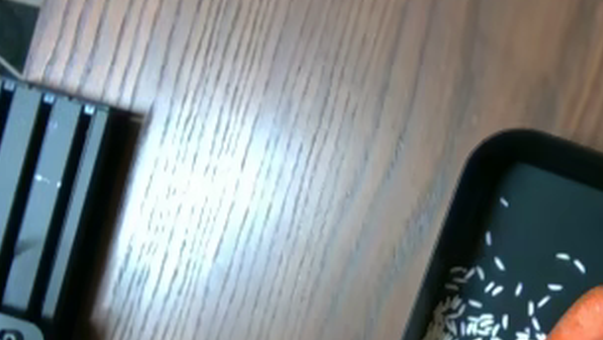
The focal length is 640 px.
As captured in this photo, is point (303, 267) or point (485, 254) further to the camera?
point (303, 267)

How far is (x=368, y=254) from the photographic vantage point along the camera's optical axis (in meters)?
0.307

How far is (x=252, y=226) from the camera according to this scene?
1.054 feet

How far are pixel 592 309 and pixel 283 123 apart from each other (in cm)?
16.8

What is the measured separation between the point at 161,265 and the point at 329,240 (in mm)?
84

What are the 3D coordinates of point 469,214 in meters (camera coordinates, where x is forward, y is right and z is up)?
(0.289, 0.078, -0.020)

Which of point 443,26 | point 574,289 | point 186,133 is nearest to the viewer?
point 574,289

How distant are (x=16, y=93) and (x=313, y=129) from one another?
0.138 metres

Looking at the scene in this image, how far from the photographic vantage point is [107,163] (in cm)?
33.0

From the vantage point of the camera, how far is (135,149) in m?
0.336

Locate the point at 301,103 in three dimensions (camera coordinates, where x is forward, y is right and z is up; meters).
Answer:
(0.319, 0.002, 0.031)

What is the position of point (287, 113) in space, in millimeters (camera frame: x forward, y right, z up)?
(320, -5, 27)

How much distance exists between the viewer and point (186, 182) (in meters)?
0.330

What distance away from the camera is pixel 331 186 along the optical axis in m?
0.313

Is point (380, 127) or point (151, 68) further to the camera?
point (151, 68)

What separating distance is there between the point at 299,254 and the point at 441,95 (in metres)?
0.102

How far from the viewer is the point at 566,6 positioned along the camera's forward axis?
0.292 metres

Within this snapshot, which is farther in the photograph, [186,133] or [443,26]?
[186,133]

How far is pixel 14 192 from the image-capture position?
327 millimetres

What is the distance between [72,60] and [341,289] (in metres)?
0.172

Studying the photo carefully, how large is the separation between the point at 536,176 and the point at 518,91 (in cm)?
4.1

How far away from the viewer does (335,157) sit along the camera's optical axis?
1.030ft

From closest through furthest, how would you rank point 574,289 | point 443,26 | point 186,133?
point 574,289
point 443,26
point 186,133
